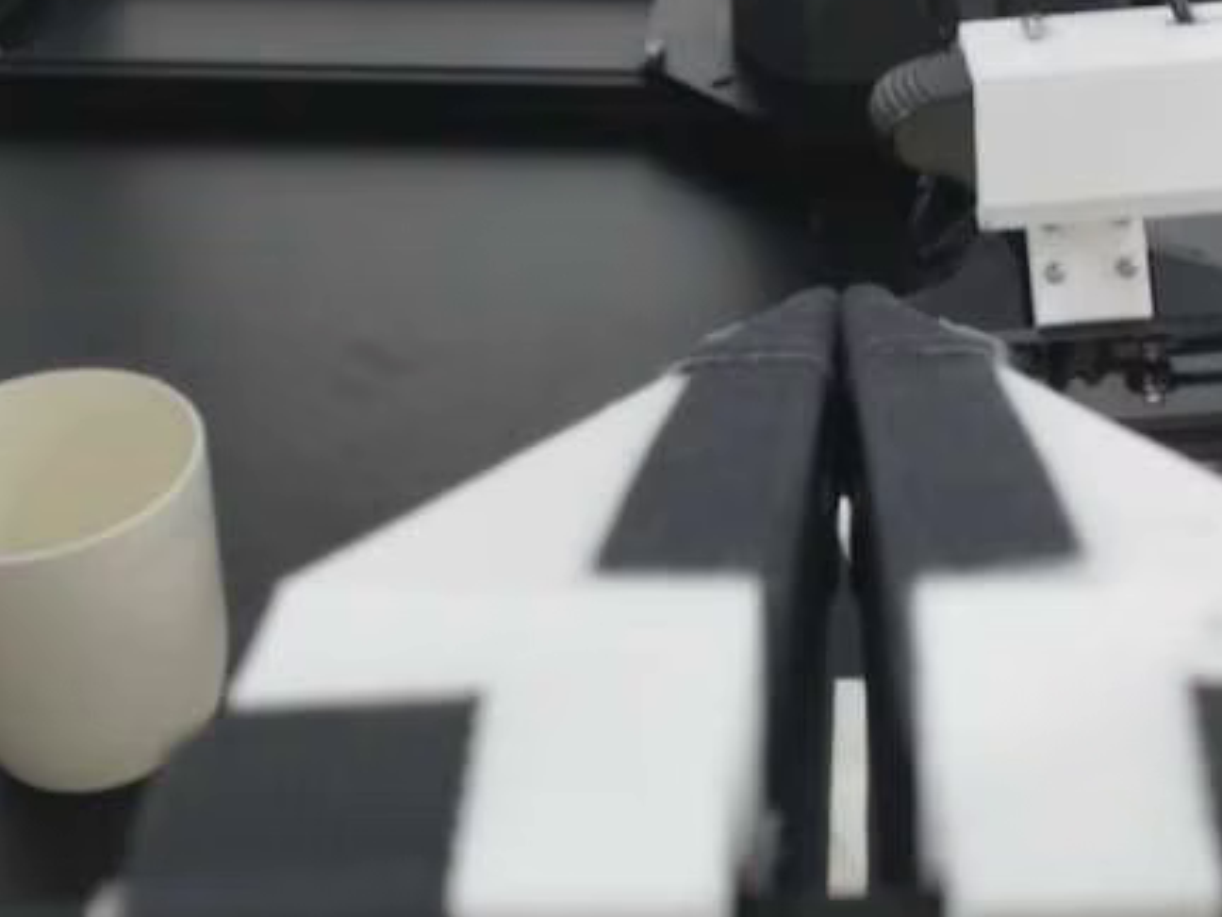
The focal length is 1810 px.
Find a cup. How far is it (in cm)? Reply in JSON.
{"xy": [63, 564], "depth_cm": 40.8}
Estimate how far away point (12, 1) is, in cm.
75.9
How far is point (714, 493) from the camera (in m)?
0.079
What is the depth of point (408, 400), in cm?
57.6
